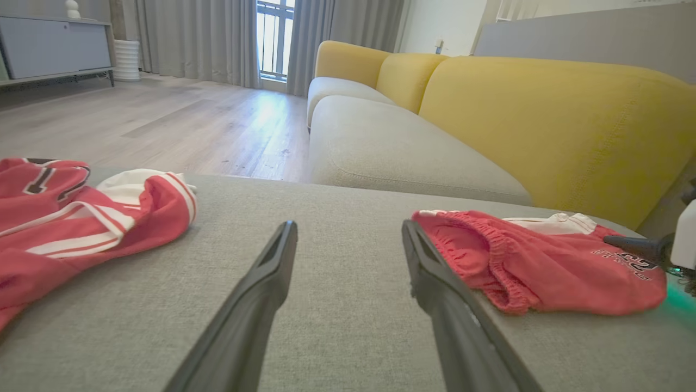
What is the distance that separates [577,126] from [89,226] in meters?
0.910

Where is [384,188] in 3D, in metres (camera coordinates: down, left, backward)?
(-0.043, -0.081, -0.596)

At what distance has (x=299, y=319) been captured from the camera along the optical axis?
0.620 ft

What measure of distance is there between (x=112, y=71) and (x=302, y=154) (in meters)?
2.250

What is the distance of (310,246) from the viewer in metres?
0.258

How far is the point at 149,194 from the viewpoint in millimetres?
224

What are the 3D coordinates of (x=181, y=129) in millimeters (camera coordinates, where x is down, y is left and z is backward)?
(-486, 1030, -1629)

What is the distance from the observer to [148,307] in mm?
177

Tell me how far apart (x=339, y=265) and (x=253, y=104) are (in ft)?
8.834

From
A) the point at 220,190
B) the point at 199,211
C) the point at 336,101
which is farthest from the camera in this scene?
the point at 336,101

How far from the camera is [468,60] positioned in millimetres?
1216

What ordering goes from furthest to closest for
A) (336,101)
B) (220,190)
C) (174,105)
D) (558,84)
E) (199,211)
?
1. (174,105)
2. (336,101)
3. (558,84)
4. (220,190)
5. (199,211)

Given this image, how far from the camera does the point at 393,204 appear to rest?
1.240 ft

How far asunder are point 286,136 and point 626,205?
69.00 inches

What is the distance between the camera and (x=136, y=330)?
6.41 inches

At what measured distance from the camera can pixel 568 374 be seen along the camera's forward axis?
18.6cm

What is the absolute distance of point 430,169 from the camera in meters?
0.644

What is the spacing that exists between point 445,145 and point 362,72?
6.705 feet

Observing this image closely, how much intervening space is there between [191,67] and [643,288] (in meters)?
4.057

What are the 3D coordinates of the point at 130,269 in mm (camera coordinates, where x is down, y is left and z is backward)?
(48, 168, -201)

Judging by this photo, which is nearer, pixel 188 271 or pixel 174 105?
pixel 188 271

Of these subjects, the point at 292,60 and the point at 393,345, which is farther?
the point at 292,60
